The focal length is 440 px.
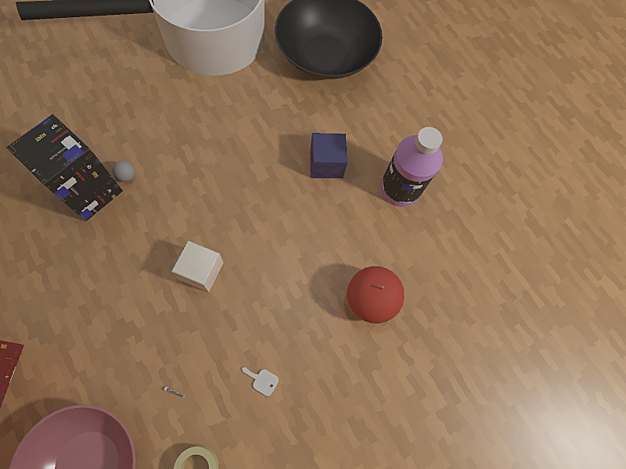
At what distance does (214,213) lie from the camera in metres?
0.628

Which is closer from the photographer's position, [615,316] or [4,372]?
[4,372]

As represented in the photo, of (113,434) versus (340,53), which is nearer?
(113,434)

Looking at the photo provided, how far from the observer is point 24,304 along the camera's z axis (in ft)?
1.862

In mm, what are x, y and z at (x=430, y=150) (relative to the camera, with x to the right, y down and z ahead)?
(142, -101, 529)

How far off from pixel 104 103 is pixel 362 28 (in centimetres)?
43.0

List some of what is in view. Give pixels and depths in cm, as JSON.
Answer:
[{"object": "bowl", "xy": [328, 37], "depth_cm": 74.5}, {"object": "bottle", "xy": [412, 167], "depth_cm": 55.5}, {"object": "block", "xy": [198, 266], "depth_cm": 55.5}, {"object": "ball", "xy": [124, 171], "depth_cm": 61.0}]

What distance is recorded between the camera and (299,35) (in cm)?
73.4

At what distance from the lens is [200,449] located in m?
0.508

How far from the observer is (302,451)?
1.747ft

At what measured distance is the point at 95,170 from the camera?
1.815ft

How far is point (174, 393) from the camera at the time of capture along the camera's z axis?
1.775 ft

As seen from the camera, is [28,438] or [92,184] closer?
[28,438]

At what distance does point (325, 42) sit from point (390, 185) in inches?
11.73

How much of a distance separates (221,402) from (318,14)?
623 mm

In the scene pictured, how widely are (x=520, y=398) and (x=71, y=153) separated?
635 millimetres

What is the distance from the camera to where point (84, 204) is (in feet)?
1.906

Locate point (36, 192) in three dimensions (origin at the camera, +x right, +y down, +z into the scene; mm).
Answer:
(-390, -59, 620)
